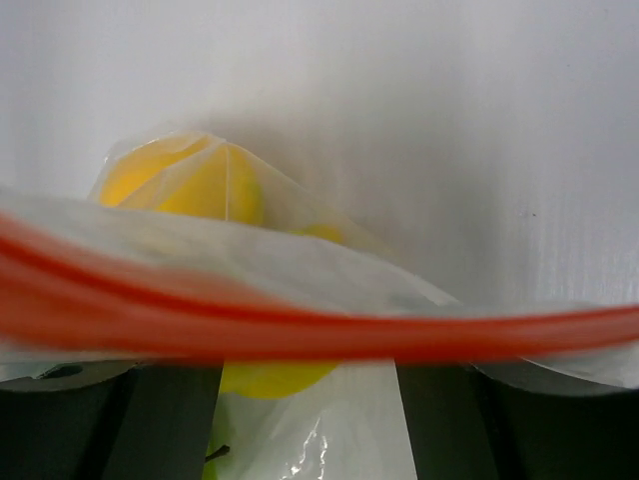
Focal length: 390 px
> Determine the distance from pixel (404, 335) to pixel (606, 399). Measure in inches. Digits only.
3.3
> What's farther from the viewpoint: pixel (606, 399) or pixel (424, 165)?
pixel (424, 165)
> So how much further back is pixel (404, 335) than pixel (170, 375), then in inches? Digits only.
1.5
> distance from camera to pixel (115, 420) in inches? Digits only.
2.5
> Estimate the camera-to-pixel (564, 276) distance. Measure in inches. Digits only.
5.5
